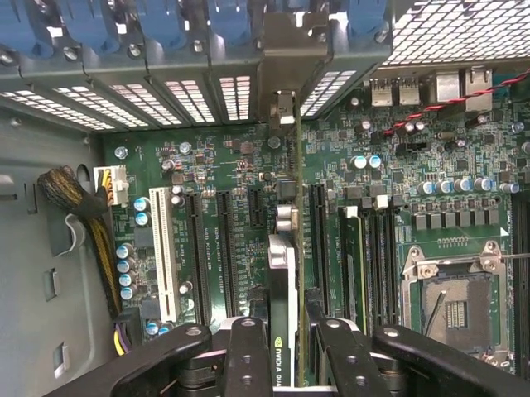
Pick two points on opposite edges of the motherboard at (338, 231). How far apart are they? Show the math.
True size ~ 27.5 cm
Endpoints: (113, 231), (513, 231)
Size in the image = 513 - 113 = 400 px
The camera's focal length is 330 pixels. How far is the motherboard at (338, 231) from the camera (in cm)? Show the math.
Depth = focal length * true size / size in the image = 330 * 27.5 / 400 = 22.7 cm
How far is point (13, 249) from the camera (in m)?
0.13
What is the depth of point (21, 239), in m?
0.14
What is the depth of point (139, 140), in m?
0.21
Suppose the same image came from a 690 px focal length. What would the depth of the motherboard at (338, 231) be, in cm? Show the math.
Depth = focal length * true size / size in the image = 690 * 27.5 / 400 = 47.4 cm
